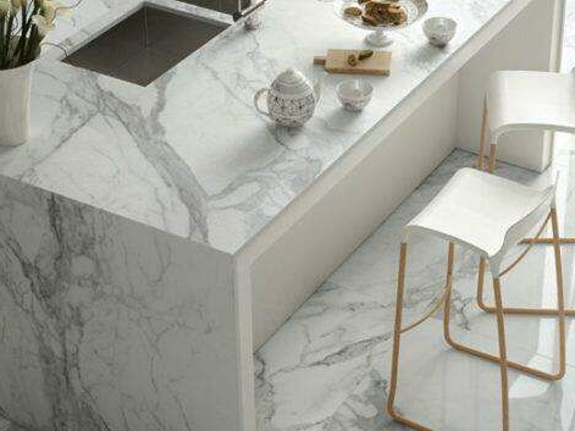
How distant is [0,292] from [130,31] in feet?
3.33

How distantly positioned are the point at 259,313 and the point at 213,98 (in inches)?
29.7

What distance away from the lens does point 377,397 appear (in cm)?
448

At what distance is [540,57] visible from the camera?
5.25 m

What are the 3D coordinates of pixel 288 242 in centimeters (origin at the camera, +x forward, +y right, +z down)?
(465, 0, 8)

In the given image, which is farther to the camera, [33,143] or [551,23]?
[551,23]

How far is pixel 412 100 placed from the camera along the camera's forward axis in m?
4.27

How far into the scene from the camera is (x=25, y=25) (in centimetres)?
381

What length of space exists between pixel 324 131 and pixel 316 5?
2.53 ft

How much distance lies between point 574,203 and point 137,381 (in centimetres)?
202

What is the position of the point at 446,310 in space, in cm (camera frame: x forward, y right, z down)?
(461, 48, 29)

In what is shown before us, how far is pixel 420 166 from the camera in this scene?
5450 mm

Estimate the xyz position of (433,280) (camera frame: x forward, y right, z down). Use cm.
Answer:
(497, 48, 21)

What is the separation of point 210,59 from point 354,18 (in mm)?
480

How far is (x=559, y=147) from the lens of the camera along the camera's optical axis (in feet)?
18.7

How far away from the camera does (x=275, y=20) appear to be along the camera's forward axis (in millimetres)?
4631

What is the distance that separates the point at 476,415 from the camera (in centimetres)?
440

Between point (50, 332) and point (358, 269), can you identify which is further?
point (358, 269)

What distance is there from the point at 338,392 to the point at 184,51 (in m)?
1.13

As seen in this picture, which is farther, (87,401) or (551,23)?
(551,23)

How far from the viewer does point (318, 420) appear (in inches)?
173
